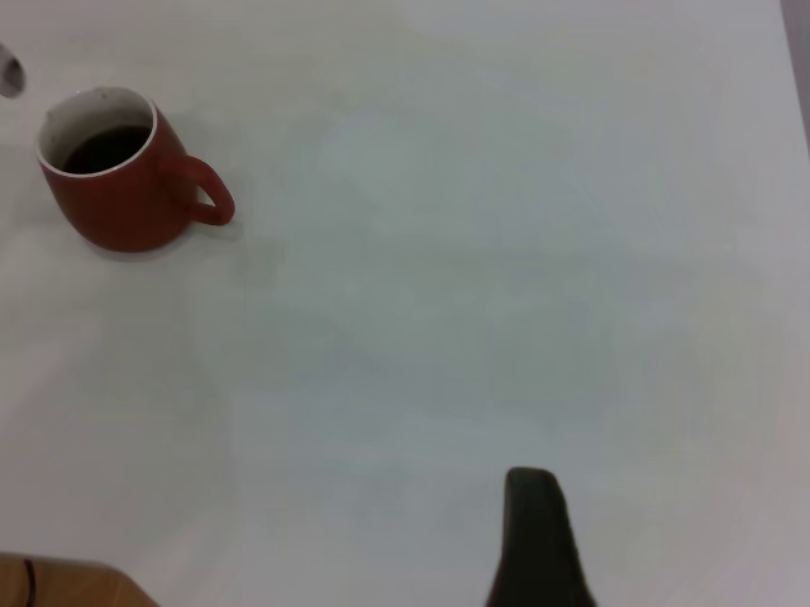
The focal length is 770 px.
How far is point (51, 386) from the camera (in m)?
0.530
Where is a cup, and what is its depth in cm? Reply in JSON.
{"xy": [120, 189], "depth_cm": 51.9}
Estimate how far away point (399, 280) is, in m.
0.565
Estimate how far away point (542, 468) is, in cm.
49.7
